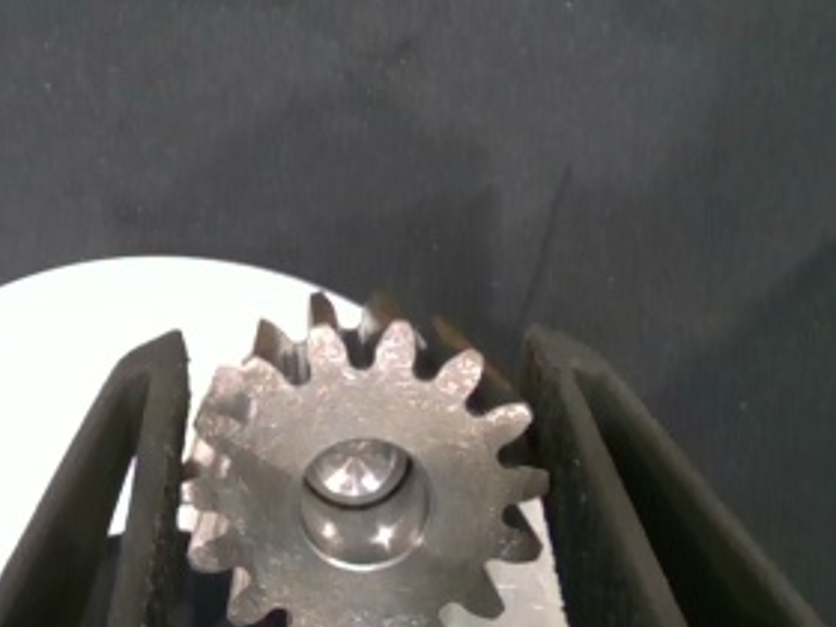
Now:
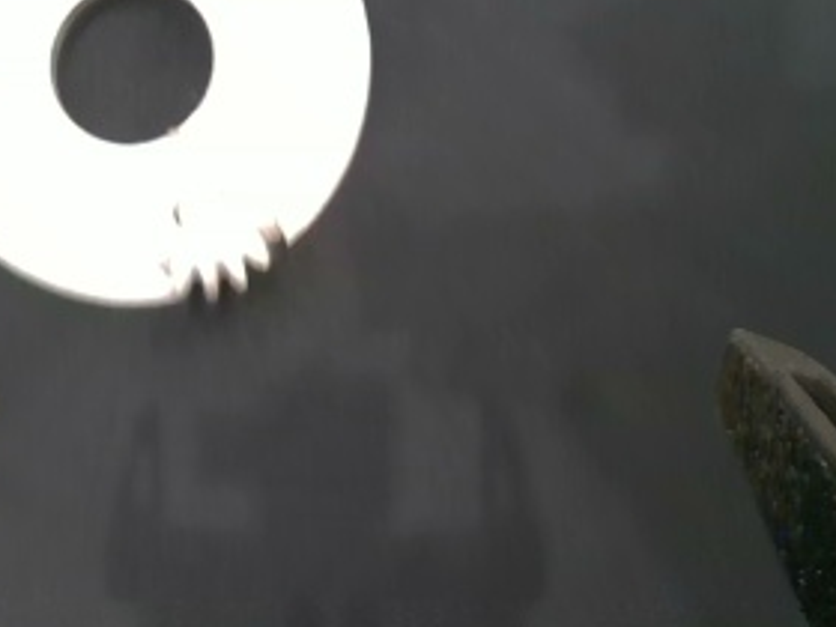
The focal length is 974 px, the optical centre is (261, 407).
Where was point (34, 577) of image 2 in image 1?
out of view
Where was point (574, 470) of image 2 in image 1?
out of view
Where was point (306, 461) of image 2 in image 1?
out of view
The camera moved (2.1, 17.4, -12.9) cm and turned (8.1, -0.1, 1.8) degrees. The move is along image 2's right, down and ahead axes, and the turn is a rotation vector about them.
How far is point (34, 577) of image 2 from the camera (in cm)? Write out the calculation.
Same point in image 1: out of view, so can't triangulate
Depth by eye ≈ 29.9 cm
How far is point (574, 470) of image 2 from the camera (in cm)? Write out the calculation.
Same point in image 1: out of view, so can't triangulate
Depth by eye ≈ 28.4 cm
